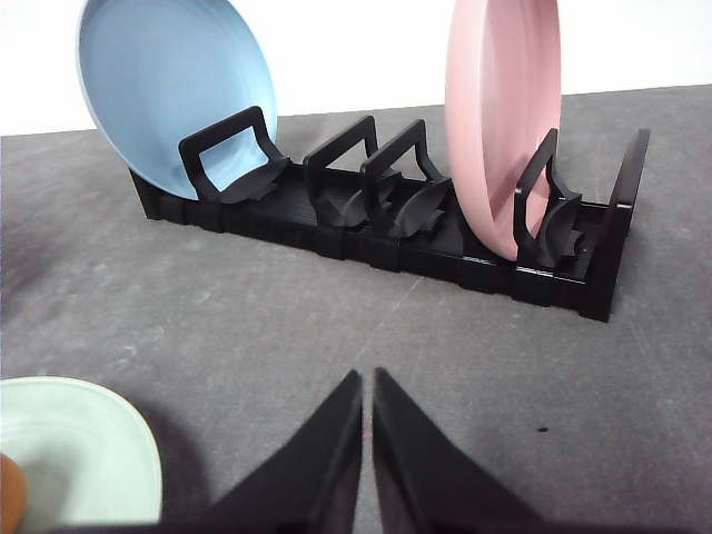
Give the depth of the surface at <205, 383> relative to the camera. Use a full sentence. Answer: From the lens, the surface at <205, 383> is about 29.2 centimeters away.
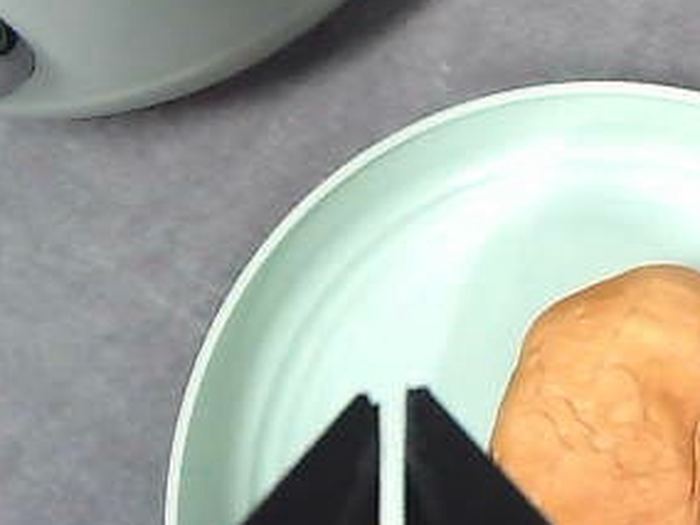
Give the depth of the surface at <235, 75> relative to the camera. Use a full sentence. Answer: From the lens, the surface at <235, 75> is about 34.3 centimeters away.
